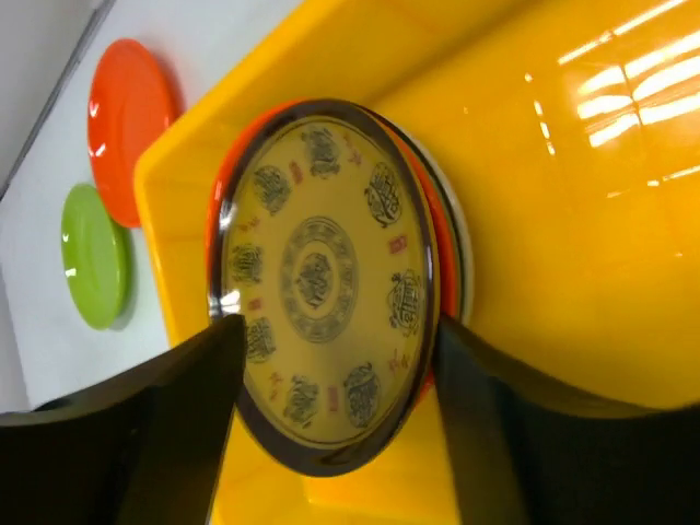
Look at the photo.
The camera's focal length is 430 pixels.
Question: How far away from the viewer does the surface at (x=340, y=23) sit? Tell me briefly.
Answer: 157 mm, roughly.

Question: Say how far the surface at (x=500, y=199) is from the surface at (x=573, y=234). Tell me briefly.
Answer: Around 32 mm, point to point.

Question: How far from the camera would you say the gold-patterned plate at (x=323, y=275) is? Tell me briefly.
Answer: 180 mm from the camera.

